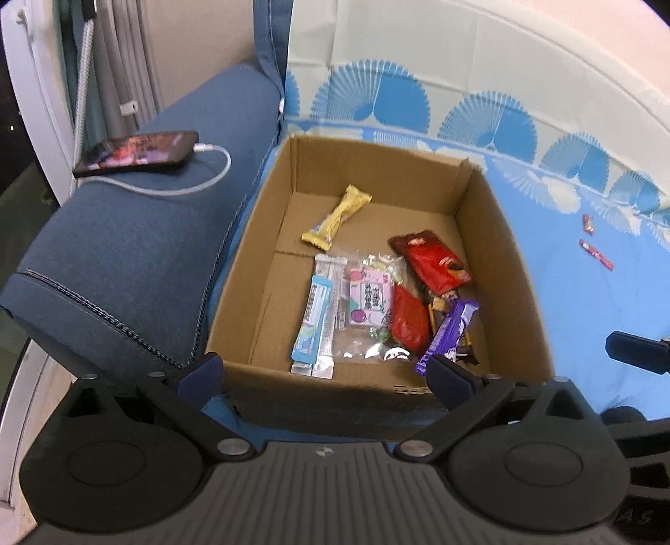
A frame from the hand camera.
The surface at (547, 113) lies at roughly 0.552 m from the camera.
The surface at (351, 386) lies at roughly 0.198 m from the camera.
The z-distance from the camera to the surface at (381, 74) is 0.572 m.
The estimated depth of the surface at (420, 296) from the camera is 0.372 m.
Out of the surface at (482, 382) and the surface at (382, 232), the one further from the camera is the surface at (382, 232).
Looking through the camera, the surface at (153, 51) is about 0.680 m away.
